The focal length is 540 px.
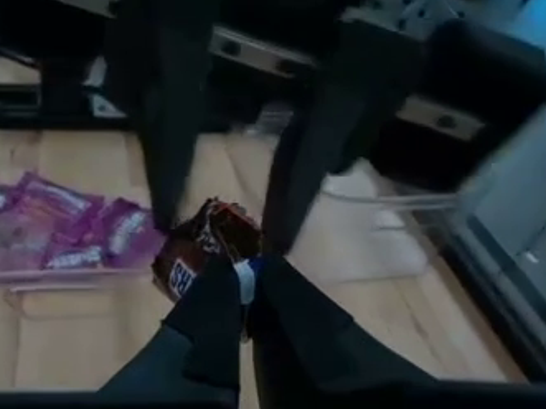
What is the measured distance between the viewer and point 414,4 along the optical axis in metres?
3.851

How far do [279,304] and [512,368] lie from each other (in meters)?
0.438

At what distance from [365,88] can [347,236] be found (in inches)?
14.95

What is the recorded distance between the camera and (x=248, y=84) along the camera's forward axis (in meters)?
0.197

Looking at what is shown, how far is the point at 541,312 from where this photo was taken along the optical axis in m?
1.760

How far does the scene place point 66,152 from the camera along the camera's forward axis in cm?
54.8

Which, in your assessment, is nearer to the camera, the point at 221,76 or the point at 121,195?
the point at 221,76

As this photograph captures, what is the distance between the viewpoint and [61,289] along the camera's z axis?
41.3 centimetres

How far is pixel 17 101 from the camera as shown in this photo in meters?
0.583

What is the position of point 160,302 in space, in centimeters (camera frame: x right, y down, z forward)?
(-9.1, 7.9, 42.7)

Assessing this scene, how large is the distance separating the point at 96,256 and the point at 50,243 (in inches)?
1.67

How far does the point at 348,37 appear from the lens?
166mm

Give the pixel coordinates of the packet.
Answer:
(207, 251)

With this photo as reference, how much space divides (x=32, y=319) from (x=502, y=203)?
82.39 inches

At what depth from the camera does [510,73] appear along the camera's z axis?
0.184 m

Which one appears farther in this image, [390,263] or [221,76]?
[390,263]

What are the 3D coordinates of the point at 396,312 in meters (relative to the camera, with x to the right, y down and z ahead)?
(0.101, 0.091, 0.481)

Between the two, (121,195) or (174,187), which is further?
(121,195)
